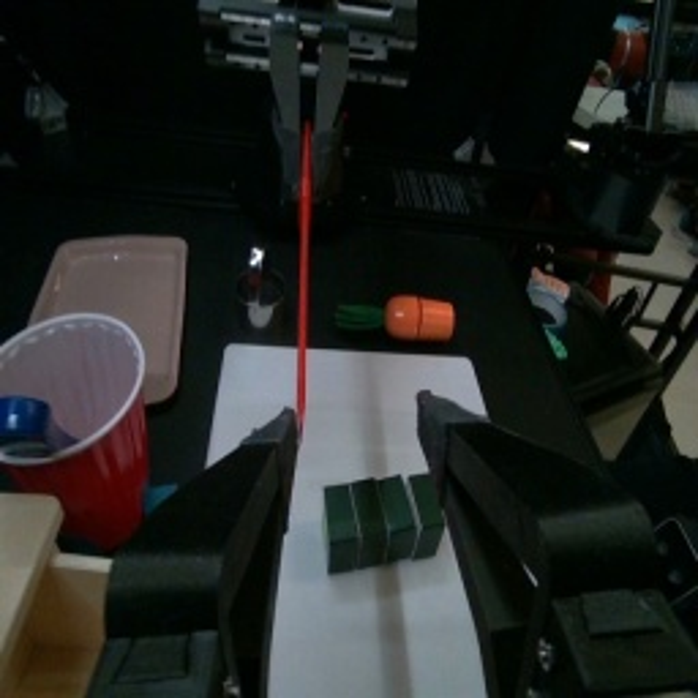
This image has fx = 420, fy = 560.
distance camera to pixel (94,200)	54.4 centimeters
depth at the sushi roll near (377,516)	28.8 centimeters
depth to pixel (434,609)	29.5 centimeters
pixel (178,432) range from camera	35.7 centimeters
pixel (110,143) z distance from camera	62.3 centimeters
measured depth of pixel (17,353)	26.6 centimeters
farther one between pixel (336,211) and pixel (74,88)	pixel (74,88)
